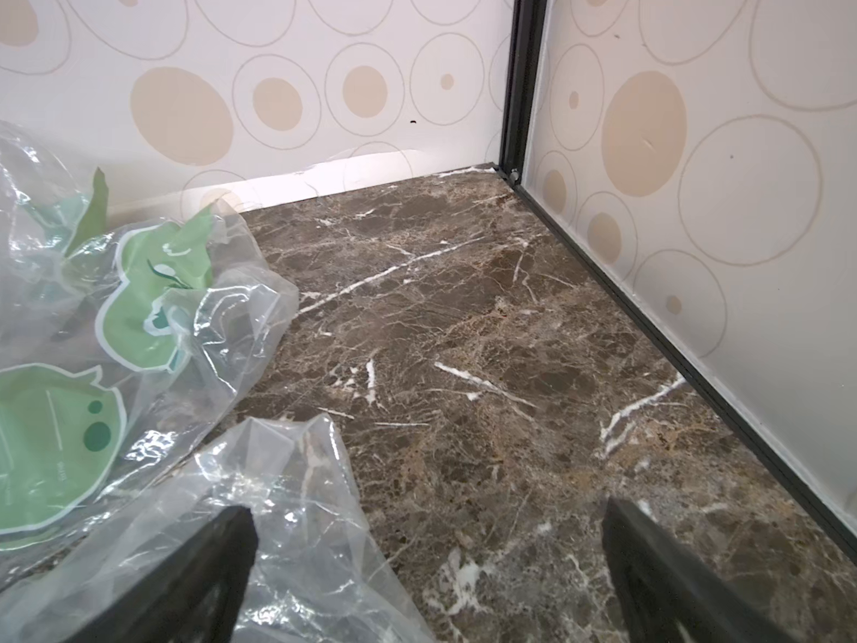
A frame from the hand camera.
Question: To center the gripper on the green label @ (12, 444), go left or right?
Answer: Hmm, left.

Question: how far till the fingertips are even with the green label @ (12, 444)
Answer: Approximately 3.7 inches.

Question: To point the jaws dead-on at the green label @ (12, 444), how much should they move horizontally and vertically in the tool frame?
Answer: The gripper should go 9.7 inches left and 2.8 inches down.

